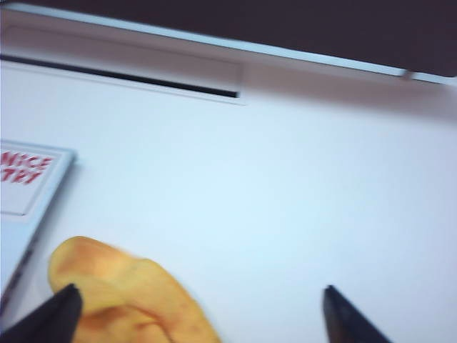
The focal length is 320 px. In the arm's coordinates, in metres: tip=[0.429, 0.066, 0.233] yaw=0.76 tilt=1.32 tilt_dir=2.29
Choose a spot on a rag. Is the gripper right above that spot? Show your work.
Rag: at (122, 293)
Spot straight below the gripper: below the image
Error right in the image ≈ -0.049 m
Error up in the image ≈ 0.062 m
Image right, in the arm's axes = (cos(yaw), sin(yaw)) = (cos(0.76), sin(0.76)) = (0.725, 0.689)
Image up, in the arm's axes = (-sin(yaw), cos(yaw)) = (-0.689, 0.725)
Move = error right × image right + error up × image up = -0.049 × (0.725, 0.689) + 0.062 × (-0.689, 0.725) = (-0.078, 0.011) m
Goal = tip + move = (0.429, 0.066) + (-0.078, 0.011) = (0.351, 0.077) m
Length of the move = √((-0.078)² + 0.011²) = 0.079 m
Lined up (within 0.02 m)? 0.079 ≥ 0.02, so no
